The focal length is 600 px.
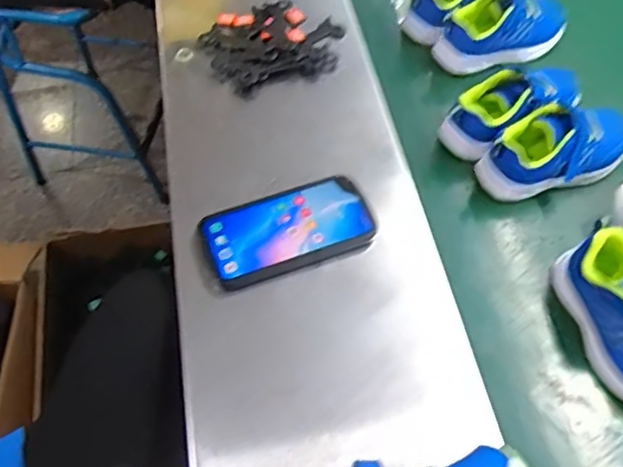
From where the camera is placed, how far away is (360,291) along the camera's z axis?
546 millimetres

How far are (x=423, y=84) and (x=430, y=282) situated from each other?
11.62 inches

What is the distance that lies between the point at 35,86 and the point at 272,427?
4.600 ft

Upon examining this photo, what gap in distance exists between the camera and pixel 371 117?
0.64 m

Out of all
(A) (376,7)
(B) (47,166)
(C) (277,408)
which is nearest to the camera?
(C) (277,408)

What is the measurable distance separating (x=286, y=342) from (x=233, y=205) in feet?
0.47

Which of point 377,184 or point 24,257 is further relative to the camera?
point 24,257

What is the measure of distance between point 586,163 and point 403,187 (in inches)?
7.32

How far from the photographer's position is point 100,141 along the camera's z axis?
151.4 centimetres

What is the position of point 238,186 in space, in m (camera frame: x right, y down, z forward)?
(-0.072, -0.047, 0.590)

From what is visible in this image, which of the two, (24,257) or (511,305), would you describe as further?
(24,257)

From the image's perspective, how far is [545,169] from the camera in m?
0.60

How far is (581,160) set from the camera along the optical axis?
1.974 feet

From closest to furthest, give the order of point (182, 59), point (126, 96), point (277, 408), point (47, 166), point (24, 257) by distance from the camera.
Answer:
point (277, 408), point (182, 59), point (24, 257), point (47, 166), point (126, 96)

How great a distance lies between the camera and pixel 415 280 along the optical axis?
1.787ft

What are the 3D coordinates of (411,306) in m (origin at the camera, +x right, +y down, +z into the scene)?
(0.089, 0.065, 0.535)

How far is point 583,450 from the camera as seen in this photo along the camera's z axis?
1.616ft

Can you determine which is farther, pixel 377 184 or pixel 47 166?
pixel 47 166

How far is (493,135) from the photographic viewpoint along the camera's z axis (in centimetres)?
62.2

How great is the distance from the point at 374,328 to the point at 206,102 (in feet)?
1.04

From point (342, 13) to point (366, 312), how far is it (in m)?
0.40

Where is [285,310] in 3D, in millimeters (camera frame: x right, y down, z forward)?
(-24, 70, 540)

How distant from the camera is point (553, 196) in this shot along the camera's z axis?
631 millimetres
